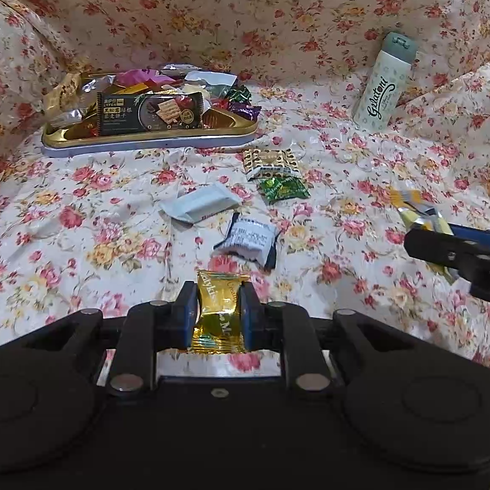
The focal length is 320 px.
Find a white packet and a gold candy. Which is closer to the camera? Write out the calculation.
White packet: at (214, 198), depth ~ 33.2 cm
Gold candy: at (216, 332), depth ~ 13.8 cm
Compare the depths: 13.8 < 33.2
Closer to the camera: gold candy
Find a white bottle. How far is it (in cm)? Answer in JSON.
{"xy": [388, 78], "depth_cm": 45.2}
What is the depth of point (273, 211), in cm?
35.5
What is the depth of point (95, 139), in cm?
37.6
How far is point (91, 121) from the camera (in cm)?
38.7
